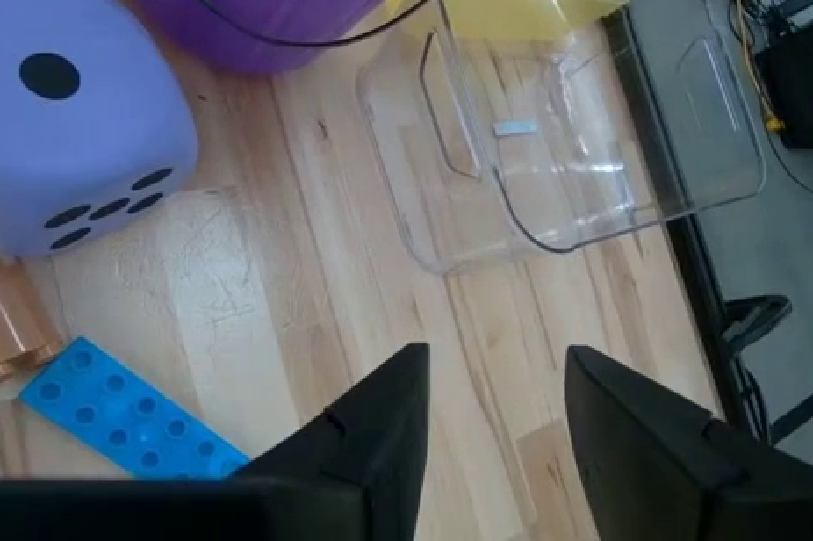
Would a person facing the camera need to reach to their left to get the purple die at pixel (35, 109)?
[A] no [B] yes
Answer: A
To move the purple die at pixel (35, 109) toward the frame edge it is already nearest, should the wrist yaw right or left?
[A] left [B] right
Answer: B
